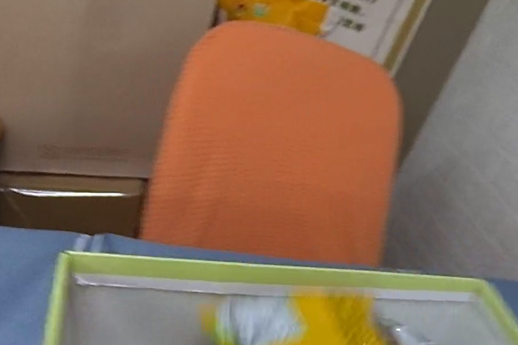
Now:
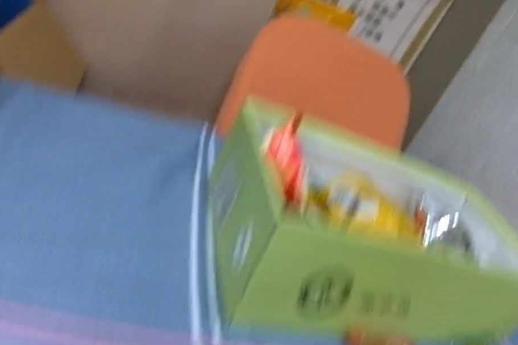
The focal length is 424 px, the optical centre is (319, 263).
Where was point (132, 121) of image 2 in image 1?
out of view
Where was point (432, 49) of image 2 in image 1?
[427, 33]
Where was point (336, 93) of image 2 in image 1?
[301, 113]
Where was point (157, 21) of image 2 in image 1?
[72, 58]
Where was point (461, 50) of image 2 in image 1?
[461, 31]
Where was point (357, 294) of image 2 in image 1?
out of view
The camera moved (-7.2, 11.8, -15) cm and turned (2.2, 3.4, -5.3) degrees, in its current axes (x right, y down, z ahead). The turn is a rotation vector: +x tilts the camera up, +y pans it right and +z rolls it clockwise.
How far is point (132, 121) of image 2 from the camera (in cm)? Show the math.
In image 1: out of view, so can't triangulate
Estimated depth ~ 38.9 cm
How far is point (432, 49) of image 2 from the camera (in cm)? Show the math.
In image 1: (427, 33)
Lens distortion: too large to triangulate
Estimated depth ~ 104.9 cm
